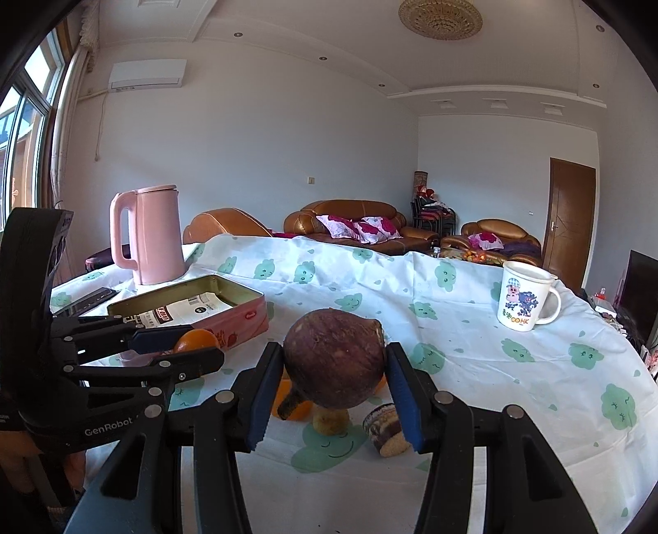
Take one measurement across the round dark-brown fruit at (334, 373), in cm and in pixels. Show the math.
Physical size ~ 4.4 cm
Edge pixels: (283, 359), (378, 385)
Apparent size = sqrt((378 - 283)**2 + (385 - 359)**2) = 98 px
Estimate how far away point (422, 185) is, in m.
4.28
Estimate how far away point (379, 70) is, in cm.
258.7
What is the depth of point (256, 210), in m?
2.64
